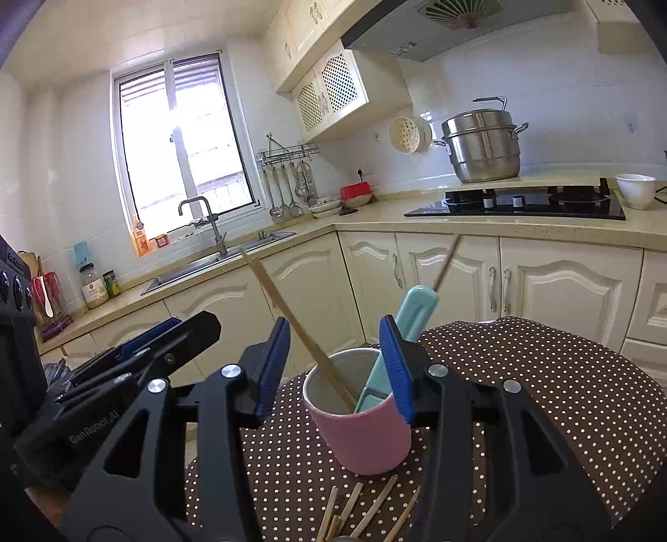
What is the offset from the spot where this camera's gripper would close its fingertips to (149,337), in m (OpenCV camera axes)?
(-0.133, 0.020, 0.011)

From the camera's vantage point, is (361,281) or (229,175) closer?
(361,281)

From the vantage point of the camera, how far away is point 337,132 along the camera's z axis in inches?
61.36

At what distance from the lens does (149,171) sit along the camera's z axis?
1.282 meters

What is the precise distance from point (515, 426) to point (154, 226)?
5.872ft

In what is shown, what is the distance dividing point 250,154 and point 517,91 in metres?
1.587

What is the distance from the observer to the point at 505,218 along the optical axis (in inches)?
21.95

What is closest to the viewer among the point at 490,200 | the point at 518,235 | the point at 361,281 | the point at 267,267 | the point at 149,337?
the point at 149,337

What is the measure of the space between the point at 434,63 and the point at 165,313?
1703 millimetres

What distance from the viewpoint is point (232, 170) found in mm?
1592

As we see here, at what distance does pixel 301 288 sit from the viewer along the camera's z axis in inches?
46.52

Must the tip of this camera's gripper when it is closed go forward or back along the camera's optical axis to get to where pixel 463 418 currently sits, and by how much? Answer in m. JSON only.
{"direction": "back", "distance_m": 0.077}

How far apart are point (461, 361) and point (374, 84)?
1.256m

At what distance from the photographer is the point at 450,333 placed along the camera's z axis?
359 millimetres

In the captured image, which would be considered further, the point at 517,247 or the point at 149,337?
the point at 517,247

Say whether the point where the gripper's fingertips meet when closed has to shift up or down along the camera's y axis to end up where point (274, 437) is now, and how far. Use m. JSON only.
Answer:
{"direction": "down", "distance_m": 0.183}

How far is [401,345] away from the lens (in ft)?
0.302

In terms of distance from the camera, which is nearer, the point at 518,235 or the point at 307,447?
the point at 307,447

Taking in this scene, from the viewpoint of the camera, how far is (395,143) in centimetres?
136.4

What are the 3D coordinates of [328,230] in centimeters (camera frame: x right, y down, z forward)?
(-3.1, -12.8, 122.7)

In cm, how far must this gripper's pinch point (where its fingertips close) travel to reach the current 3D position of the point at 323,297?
113.0

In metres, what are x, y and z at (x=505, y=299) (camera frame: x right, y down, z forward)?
(0.465, 0.116, 0.584)

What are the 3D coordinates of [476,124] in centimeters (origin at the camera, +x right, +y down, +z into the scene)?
(46.0, -43.0, 65.9)

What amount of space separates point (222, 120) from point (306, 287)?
51.81 inches

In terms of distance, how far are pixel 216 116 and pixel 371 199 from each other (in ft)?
4.181

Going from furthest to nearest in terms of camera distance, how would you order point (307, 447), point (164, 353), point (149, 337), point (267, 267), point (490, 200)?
point (267, 267), point (490, 200), point (307, 447), point (149, 337), point (164, 353)

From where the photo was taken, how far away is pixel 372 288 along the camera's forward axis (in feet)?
3.806
